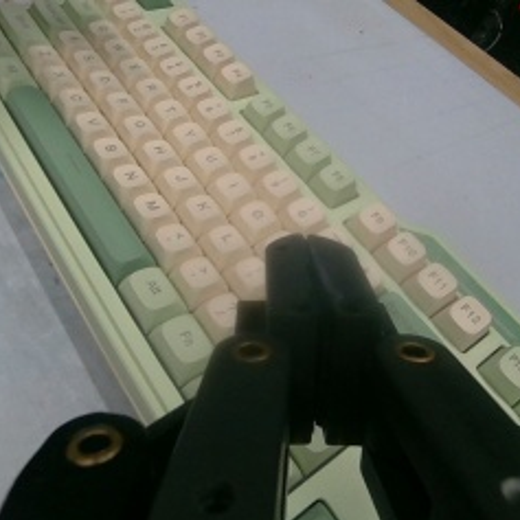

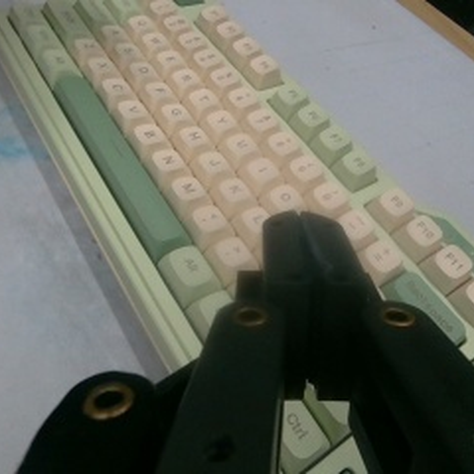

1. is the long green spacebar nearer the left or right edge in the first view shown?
Left.
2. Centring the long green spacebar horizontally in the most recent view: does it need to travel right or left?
Right.
